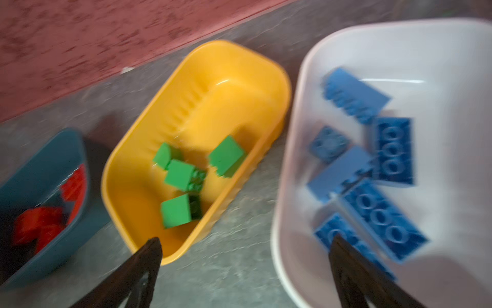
The horizontal and vertical correction to target the white container at pixel (426, 61) is nineteen centimetres to the right and eight centimetres up.
The horizontal and vertical correction to target the light blue brick at pixel (392, 130) is fifteen centimetres to the right and three centimetres up.
The horizontal and vertical correction to target the yellow tub at pixel (224, 94) is three centimetres to the left and four centimetres up.
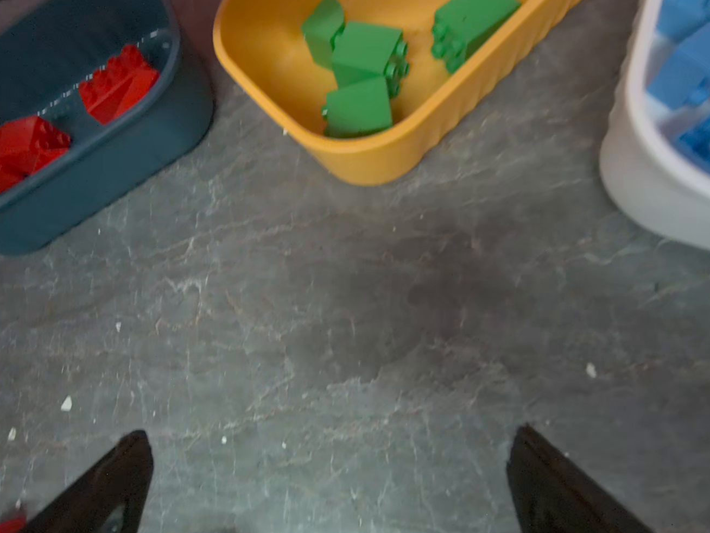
The horizontal and vertical correction to target the white container at pixel (670, 195) is fifteen centimetres to the right and four centimetres up.
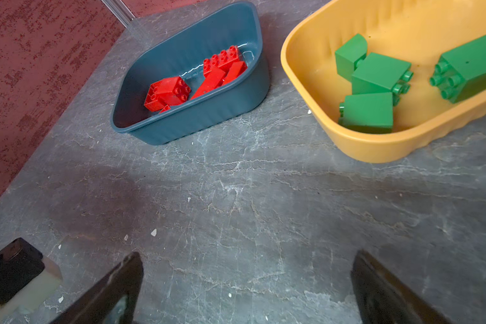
The horizontal and vertical correction to target the yellow container at pixel (424, 4) is twenty-one centimetres to the right and eleven centimetres up.
